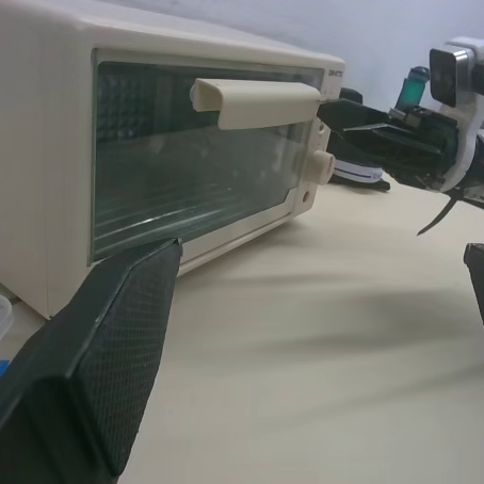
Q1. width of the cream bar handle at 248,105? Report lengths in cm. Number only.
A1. 3.0

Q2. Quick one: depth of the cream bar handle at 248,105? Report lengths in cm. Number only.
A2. 26.8

